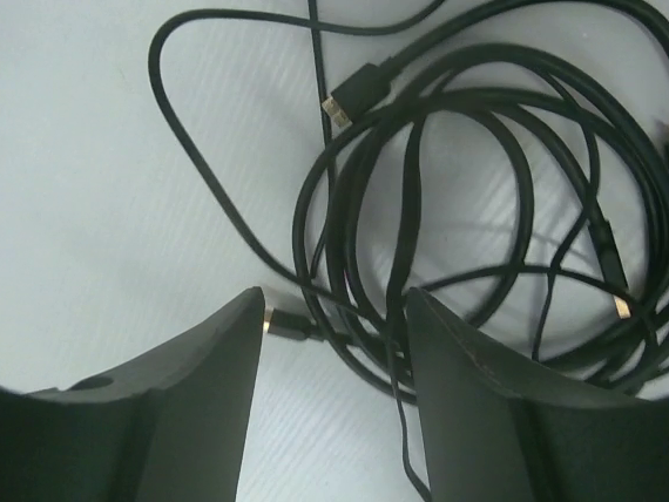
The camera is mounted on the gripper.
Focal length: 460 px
1. Where along the depth axis is the spot at pixel (25,283), counting from the camera in inches?
9.9
2. Which has the larger depth value, the spot at pixel (475,12) or the spot at pixel (59,12)?
spot at pixel (59,12)
3. Distance from the spot at pixel (25,283) to the spot at pixel (240,357) in inches?
7.8
4. Estimate the camera's range to the spot at pixel (325,113). Measure in inches.
7.6
5. Range to the spot at pixel (309,314) in inches?
8.6
6. Depth to the spot at pixel (309,62), please. Measure in inches.
7.5
